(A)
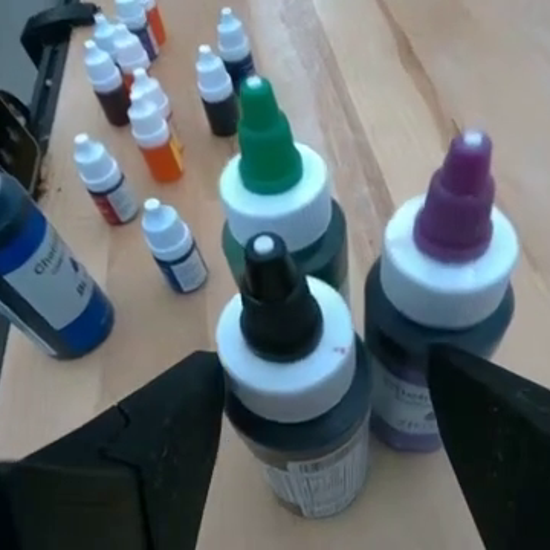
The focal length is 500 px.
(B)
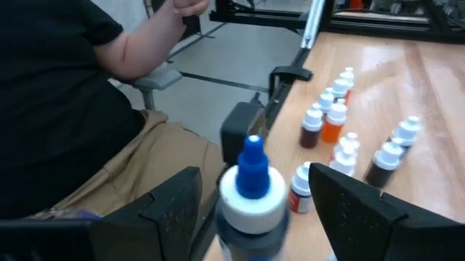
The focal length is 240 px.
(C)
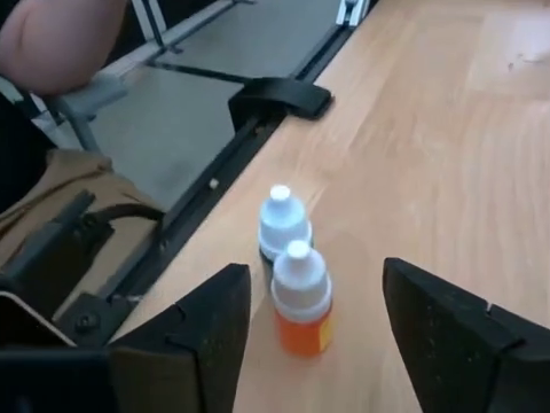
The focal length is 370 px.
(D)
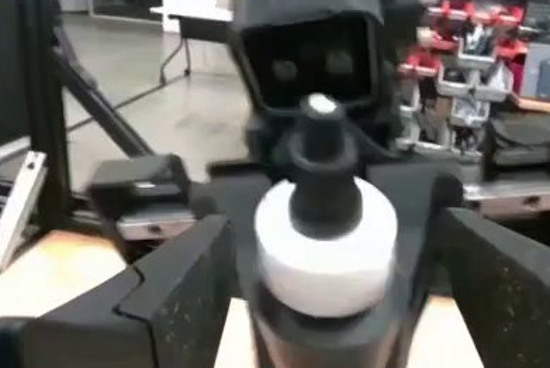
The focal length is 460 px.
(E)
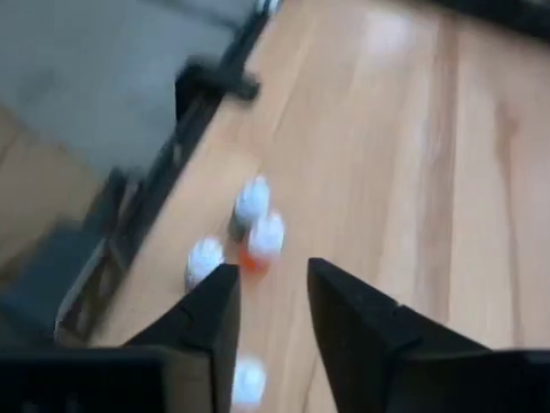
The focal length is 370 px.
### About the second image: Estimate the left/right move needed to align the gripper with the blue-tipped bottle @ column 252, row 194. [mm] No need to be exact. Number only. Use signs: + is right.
-3

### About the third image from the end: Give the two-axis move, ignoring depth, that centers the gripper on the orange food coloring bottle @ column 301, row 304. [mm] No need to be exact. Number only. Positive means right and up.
[-5, -5]

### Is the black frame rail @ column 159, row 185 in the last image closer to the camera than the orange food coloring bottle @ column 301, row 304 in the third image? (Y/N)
N

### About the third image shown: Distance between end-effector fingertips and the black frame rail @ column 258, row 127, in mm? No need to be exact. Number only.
131

